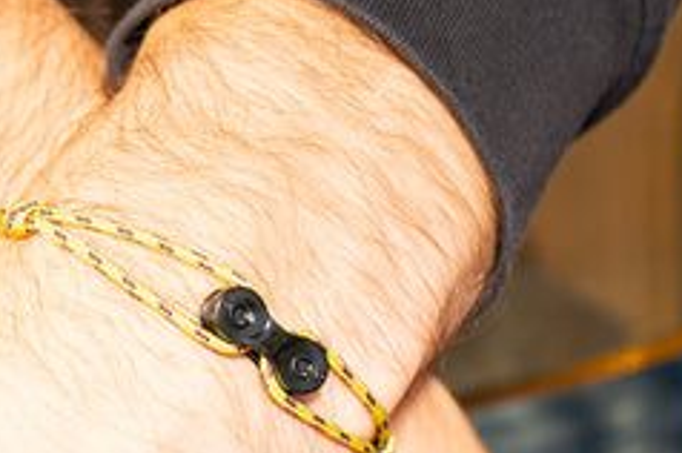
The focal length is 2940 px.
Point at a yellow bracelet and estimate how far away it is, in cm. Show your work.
Location: (219, 319)
Endpoints: (21, 202), (394, 440)
Size in the image = sqrt((394 - 21)**2 + (440 - 202)**2) = 442 px
Actual size ~ 7.0 cm
Depth = focal length * actual size / size in the image = 2940 * 7.0 / 442 = 46.6 cm
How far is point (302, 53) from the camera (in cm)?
49.5
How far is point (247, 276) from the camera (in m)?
0.471
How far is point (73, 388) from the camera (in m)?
0.455
